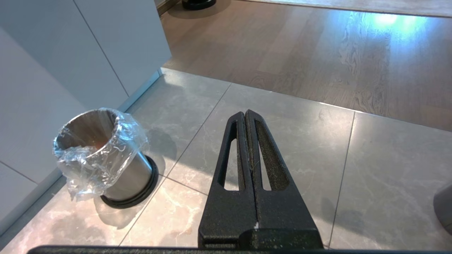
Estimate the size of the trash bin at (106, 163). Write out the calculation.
True size ≈ 33.2 cm
Edges: (89, 111), (121, 207)
Size in the image = √((121 - 89)² + (207 - 111)²) = 101 px
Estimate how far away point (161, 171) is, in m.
0.841
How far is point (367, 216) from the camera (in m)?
0.660
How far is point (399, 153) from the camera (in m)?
0.776
